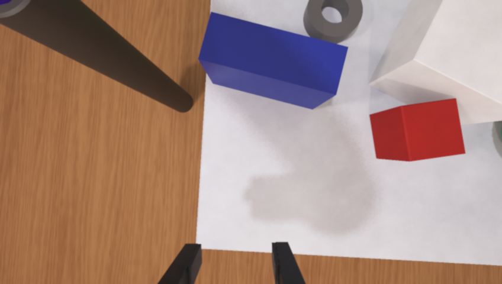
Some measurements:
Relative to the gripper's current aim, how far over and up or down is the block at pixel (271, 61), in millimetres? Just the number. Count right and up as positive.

(24, 122)

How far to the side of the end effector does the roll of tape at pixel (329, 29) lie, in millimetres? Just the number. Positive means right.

96

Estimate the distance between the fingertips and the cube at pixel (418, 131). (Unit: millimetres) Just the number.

202

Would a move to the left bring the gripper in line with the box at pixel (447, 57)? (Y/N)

N

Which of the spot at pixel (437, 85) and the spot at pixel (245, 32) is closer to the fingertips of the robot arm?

spot at pixel (245, 32)

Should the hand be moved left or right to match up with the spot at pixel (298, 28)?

right

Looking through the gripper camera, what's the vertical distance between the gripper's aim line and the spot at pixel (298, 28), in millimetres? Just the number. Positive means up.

187

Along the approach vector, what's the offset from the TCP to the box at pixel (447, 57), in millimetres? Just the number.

87

